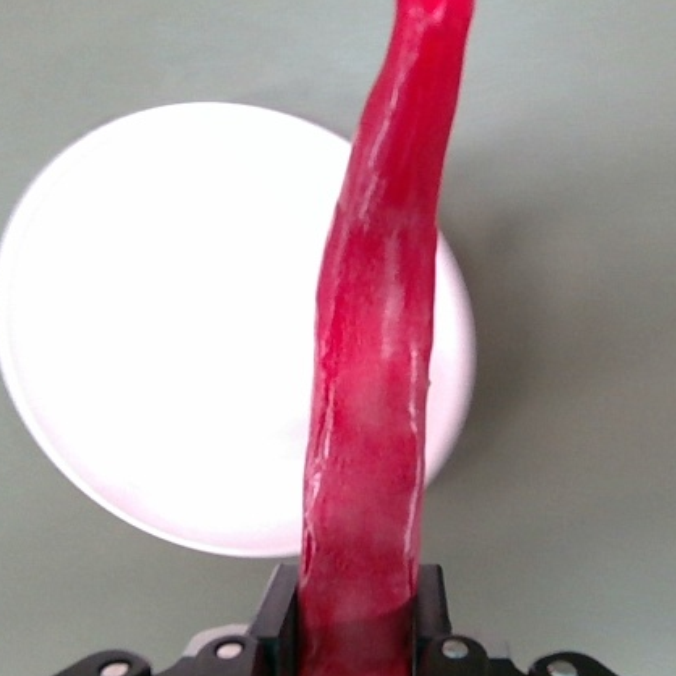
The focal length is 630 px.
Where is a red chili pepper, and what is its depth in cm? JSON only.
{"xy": [376, 296], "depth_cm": 11.6}
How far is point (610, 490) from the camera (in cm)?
30.5
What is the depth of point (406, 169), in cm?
10.9
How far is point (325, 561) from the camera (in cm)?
12.9
